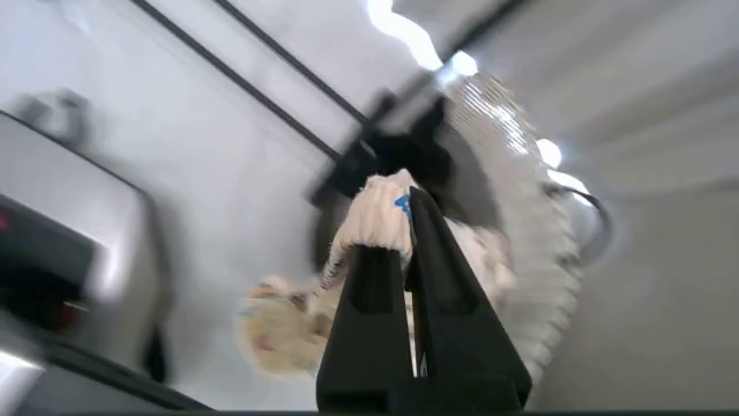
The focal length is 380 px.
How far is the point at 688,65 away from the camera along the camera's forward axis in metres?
0.866

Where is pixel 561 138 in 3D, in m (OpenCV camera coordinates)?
(0.644, -0.224, 1.215)

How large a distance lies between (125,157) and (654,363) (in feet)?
4.457

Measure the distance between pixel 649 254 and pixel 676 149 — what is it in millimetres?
318

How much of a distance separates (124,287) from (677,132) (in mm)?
1335

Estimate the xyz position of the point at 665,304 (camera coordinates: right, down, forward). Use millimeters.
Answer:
(829, 270, 1012)

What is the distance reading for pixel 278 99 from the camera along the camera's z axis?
3.077 feet

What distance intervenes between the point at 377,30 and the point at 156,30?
58.4cm

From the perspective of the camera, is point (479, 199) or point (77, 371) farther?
point (479, 199)

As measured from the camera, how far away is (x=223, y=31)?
35.60 inches

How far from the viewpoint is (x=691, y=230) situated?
42.36 inches

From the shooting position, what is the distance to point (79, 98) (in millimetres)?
744

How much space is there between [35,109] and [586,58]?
125.5 cm

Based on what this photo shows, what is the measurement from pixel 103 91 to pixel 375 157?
0.632 m

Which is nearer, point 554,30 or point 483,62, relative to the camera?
point 554,30

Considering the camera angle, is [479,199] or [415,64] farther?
[415,64]

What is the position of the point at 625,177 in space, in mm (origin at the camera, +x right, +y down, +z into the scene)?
(870, -98, 1234)

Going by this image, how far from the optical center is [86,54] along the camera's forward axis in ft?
2.504

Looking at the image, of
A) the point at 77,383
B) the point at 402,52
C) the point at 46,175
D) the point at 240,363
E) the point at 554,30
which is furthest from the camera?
the point at 402,52

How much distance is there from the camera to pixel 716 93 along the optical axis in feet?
2.940

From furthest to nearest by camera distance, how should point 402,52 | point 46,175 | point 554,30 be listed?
point 402,52
point 554,30
point 46,175

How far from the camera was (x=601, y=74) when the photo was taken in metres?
0.989

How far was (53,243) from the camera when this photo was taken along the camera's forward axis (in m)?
0.481
